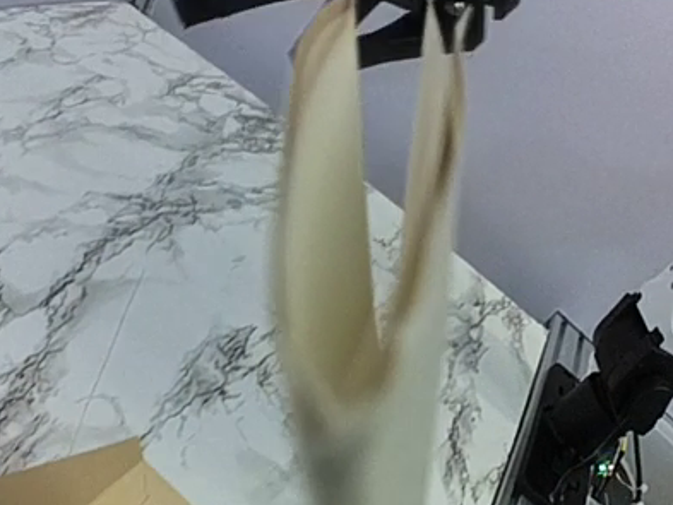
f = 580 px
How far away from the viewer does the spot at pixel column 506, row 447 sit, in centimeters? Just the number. 43.2
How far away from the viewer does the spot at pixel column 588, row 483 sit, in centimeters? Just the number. 43.9
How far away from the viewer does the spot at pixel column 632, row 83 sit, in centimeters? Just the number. 55.1
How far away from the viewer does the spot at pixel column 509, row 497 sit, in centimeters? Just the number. 39.5
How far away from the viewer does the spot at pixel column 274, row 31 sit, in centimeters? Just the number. 70.8
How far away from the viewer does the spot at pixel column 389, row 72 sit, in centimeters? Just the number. 64.8
